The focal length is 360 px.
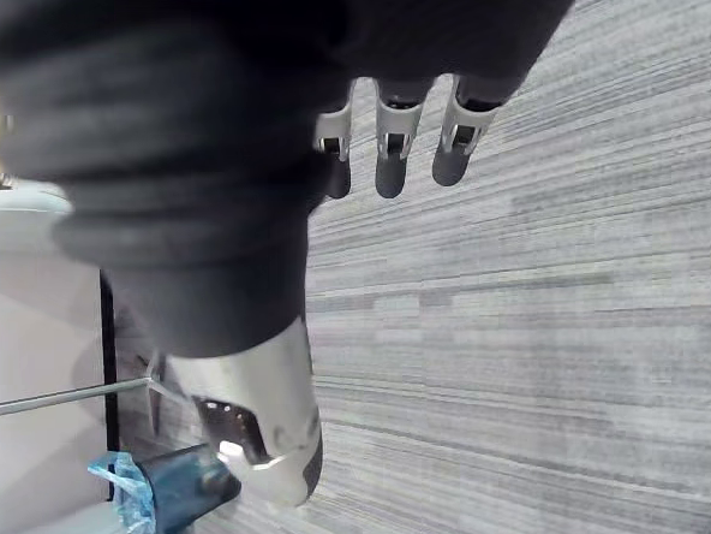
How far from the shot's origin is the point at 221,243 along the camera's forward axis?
0.177 feet

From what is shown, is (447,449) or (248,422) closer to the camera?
(248,422)

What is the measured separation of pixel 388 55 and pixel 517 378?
0.557m

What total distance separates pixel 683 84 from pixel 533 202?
19.8cm

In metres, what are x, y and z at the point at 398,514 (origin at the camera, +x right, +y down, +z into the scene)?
(0.074, 0.434, 0.626)

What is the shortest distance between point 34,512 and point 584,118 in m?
2.039

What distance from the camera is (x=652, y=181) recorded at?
1.508ft

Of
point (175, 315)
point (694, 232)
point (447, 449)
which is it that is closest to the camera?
point (175, 315)

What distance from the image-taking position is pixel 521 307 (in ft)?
1.745

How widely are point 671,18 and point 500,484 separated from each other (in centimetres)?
63.7

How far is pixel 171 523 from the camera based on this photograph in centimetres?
82.2

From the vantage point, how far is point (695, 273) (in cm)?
43.1

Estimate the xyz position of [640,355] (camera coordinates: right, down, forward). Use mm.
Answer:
(343, 107, 454)

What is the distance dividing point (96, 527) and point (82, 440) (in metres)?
0.538

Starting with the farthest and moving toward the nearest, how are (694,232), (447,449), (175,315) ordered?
(447,449)
(694,232)
(175,315)

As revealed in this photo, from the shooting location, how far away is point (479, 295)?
22.32 inches

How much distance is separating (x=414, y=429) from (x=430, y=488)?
94 mm

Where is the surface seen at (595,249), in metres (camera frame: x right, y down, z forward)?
(0.306, -0.022, 0.488)

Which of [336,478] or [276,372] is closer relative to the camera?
[276,372]

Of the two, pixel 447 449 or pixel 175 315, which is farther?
pixel 447 449

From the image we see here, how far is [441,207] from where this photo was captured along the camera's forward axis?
61.4 centimetres

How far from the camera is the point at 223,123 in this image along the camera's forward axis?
4.7 centimetres

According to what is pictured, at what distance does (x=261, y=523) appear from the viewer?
841 millimetres
